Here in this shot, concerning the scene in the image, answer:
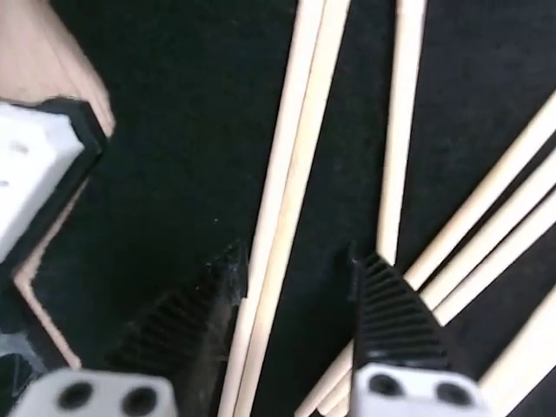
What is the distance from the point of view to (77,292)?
0.416 ft

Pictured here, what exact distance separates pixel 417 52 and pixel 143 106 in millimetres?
70

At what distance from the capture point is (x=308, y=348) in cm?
13.0

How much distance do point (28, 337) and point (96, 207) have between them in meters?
0.05

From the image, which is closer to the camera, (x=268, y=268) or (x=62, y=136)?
(x=62, y=136)

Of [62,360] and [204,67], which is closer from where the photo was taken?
[204,67]

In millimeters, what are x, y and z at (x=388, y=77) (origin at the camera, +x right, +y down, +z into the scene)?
(29, -31, 98)

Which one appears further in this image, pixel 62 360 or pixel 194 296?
pixel 62 360

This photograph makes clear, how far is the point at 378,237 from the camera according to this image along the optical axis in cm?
11.3

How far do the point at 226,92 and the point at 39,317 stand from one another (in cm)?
9.7

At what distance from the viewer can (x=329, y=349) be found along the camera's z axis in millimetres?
130

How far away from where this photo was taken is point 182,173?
11.0cm

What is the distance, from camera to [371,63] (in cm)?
9.7

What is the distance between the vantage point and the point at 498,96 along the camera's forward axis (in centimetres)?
9.8

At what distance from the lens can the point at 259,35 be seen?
0.316 ft

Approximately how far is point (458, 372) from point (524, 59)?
7.4cm

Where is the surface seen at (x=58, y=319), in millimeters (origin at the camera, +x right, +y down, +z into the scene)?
(-71, 39, 131)

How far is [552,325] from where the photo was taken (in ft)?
0.40

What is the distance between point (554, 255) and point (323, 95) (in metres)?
0.08

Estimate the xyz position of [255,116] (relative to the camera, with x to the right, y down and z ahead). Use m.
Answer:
(-0.005, -0.022, 0.104)
